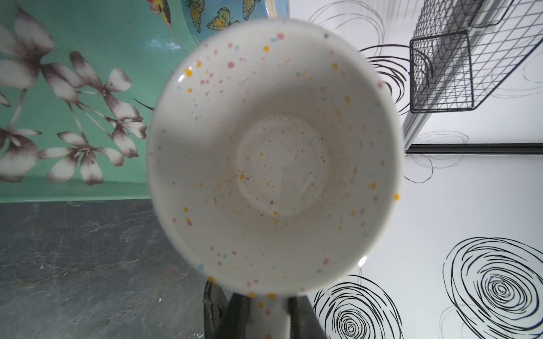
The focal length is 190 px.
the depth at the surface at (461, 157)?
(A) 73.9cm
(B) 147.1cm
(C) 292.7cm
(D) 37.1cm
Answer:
(A) 73.9cm
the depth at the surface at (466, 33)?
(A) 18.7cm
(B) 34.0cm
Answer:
(B) 34.0cm
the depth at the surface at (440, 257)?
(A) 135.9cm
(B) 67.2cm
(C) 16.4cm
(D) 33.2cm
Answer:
(B) 67.2cm
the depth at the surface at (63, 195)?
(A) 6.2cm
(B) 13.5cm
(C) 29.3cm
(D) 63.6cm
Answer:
(B) 13.5cm
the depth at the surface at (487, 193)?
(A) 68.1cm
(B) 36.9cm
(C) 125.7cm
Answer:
(A) 68.1cm
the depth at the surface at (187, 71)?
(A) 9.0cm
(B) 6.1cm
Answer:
(B) 6.1cm
